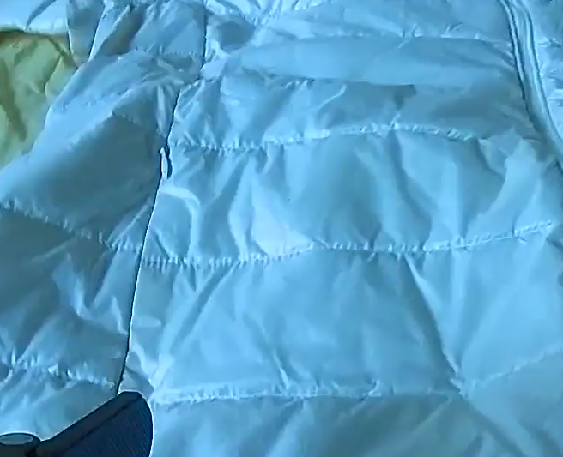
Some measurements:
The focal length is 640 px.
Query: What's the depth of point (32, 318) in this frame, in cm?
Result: 23.3 cm
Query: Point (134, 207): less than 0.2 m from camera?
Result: nope
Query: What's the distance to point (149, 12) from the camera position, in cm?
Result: 42.3 cm
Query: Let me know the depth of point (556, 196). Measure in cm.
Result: 23.8 cm
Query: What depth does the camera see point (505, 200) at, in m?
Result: 0.243 m
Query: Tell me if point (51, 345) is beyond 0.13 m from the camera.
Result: yep
